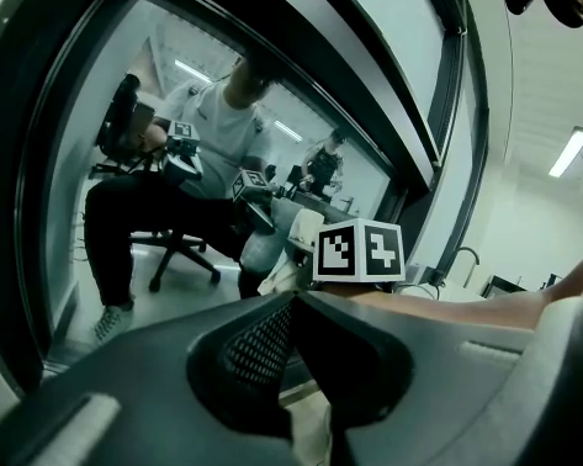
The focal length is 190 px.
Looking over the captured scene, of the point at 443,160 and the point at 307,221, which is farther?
the point at 443,160

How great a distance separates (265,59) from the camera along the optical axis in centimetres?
24.9

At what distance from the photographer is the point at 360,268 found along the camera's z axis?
0.172 m

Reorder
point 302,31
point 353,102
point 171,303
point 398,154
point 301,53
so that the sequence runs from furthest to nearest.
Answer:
1. point 171,303
2. point 398,154
3. point 353,102
4. point 301,53
5. point 302,31

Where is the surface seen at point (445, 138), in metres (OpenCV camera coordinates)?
(0.540, -0.309, 0.482)

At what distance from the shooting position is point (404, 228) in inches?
24.02

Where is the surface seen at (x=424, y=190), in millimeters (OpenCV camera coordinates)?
(470, -137, 561)

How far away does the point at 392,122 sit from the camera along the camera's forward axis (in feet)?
0.982

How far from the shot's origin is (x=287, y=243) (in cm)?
32.3

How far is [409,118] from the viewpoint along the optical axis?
361 mm

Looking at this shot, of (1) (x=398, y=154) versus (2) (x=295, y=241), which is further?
(1) (x=398, y=154)

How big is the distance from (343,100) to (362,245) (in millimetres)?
293

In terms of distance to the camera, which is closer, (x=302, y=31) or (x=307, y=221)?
(x=302, y=31)

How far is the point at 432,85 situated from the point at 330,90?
601mm

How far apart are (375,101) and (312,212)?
0.232m

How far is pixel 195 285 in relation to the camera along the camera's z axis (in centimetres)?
102.3

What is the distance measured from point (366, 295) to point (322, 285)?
5.2 cm

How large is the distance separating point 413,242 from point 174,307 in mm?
1053

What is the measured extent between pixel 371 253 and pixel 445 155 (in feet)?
2.095

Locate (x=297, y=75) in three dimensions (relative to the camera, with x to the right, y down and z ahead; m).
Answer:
(0.011, -0.284, 0.267)

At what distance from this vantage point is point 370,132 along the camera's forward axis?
1.229ft

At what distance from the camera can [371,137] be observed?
0.396 m

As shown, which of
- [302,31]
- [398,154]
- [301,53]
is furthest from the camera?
[398,154]
